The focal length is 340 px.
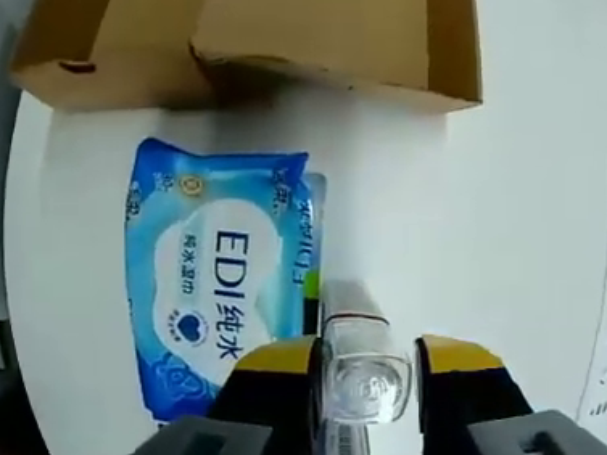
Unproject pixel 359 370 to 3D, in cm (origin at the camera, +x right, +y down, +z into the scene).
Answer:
(1.6, 4.5, 9.8)

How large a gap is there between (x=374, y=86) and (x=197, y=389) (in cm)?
20.4

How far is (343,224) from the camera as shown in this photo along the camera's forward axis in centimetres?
21.8

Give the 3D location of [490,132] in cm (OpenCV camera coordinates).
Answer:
(13.1, -6.7, 20.8)

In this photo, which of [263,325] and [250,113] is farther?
[250,113]

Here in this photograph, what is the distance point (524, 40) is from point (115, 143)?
0.34 meters

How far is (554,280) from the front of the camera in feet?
0.68

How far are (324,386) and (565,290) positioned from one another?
0.740 ft

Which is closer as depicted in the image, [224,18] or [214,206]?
[224,18]

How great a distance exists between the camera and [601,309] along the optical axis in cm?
20.3

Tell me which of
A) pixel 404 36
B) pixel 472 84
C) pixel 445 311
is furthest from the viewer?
pixel 445 311

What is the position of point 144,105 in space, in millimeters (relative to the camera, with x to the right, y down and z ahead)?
(-117, -82, 213)

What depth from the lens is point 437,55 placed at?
193mm

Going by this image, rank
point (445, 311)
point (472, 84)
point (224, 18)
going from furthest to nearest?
point (445, 311) → point (472, 84) → point (224, 18)

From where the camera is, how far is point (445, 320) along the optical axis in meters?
0.21

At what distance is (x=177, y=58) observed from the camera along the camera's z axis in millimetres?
140

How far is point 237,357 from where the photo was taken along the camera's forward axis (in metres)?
0.18

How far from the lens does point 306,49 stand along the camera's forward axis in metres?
0.16

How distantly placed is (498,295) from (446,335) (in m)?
0.05

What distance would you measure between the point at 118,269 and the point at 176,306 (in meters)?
0.09

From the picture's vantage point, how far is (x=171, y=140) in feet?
0.74

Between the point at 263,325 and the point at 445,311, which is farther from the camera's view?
the point at 445,311

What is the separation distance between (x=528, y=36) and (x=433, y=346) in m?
0.26
